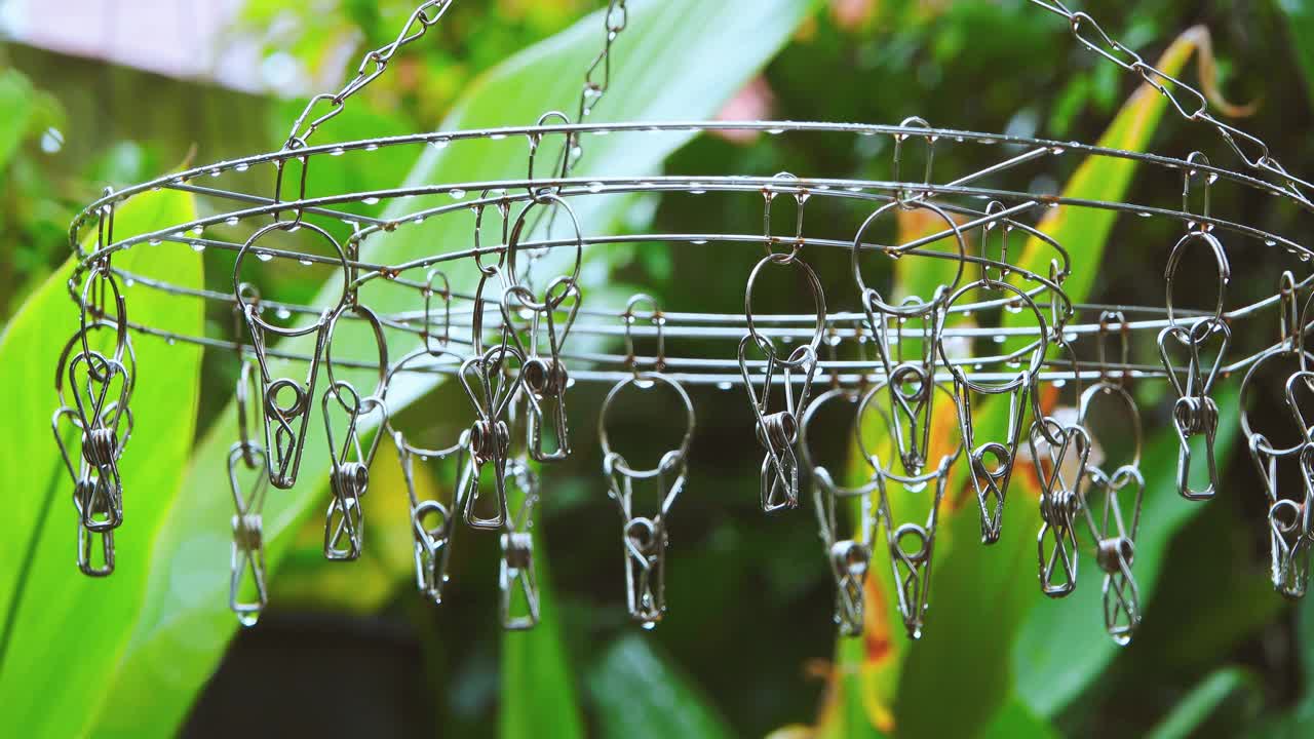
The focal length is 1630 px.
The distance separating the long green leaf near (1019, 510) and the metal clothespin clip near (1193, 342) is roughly 0.23 metres.
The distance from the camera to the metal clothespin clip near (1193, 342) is 0.47 metres.
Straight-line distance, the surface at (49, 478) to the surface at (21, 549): 0.03 metres.
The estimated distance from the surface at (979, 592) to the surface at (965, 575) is 0.01 metres.
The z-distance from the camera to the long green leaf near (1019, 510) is 0.69 metres.
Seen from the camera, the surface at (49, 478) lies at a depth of 0.61 metres.
